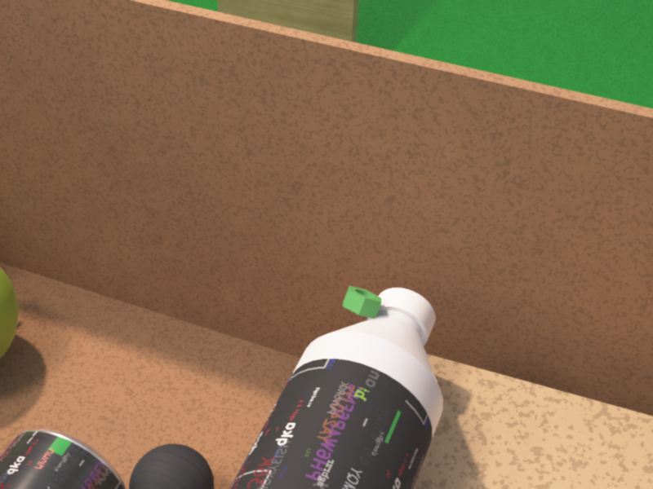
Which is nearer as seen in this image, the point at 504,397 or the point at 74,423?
the point at 504,397

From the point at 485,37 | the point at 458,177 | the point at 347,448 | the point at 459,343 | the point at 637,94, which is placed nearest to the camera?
the point at 347,448

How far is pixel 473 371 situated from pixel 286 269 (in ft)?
0.405

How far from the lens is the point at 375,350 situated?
0.394 metres

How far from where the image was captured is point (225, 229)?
53.2 cm

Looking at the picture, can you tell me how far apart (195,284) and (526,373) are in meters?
0.202

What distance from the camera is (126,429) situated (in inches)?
20.92

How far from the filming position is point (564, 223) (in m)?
0.444

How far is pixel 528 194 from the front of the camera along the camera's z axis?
442mm

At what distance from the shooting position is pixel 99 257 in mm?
589

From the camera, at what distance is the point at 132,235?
56.5cm

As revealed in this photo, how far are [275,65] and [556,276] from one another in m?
0.172

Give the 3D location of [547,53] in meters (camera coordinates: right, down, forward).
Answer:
(0.570, -0.494, 2.437)

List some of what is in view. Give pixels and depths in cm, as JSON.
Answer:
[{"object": "nut", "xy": [362, 301], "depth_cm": 42.7}]

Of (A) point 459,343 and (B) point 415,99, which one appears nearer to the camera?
(B) point 415,99

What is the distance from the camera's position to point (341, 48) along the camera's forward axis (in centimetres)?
43.1

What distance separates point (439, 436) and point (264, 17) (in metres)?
1.844

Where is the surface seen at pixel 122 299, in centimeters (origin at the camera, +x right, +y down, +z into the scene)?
(-13.1, 3.5, 60.7)
